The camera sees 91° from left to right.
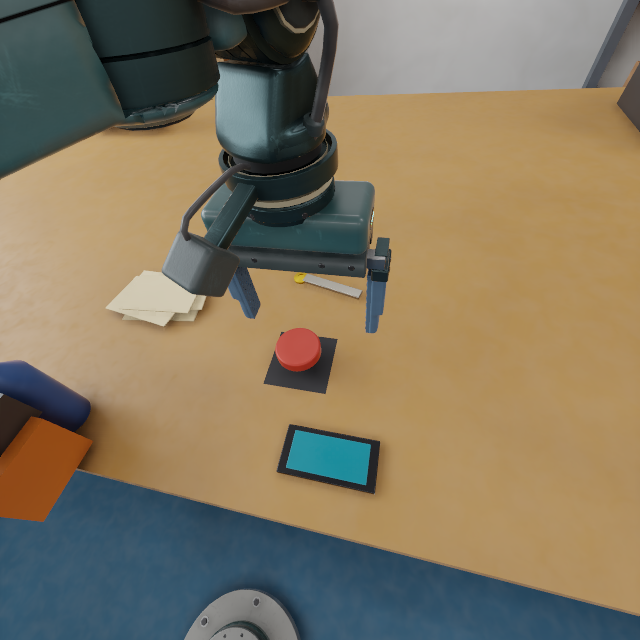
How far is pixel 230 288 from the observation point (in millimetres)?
284

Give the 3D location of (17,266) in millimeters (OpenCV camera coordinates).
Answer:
(-778, -138, 808)

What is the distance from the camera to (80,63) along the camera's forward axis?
8.4cm

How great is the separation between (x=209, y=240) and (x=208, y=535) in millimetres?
1338

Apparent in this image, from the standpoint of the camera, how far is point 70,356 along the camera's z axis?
616 millimetres

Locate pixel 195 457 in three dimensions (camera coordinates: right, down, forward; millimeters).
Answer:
(-189, 208, 476)

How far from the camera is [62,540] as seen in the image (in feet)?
3.882

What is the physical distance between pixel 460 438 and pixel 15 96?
20.57 inches

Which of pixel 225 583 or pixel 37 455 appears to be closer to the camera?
pixel 37 455

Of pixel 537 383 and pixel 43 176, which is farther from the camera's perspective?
pixel 43 176

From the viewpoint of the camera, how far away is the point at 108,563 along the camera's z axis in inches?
44.33

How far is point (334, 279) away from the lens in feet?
2.206

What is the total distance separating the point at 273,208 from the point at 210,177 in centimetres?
95.2

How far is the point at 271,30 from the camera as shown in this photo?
0.121 metres

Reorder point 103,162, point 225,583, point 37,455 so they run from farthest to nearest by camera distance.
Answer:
point 103,162 > point 225,583 > point 37,455

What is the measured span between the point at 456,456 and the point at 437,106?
48.17 inches

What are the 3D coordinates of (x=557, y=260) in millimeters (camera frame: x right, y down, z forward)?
(487, -122, 644)

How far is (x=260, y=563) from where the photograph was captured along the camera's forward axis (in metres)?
1.084

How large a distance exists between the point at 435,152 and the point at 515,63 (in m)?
2.363

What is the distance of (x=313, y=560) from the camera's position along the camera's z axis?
107.5 cm

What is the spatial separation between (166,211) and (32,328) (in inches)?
17.14

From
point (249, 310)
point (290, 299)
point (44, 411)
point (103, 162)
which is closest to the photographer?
point (249, 310)

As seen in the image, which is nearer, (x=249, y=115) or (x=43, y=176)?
(x=249, y=115)
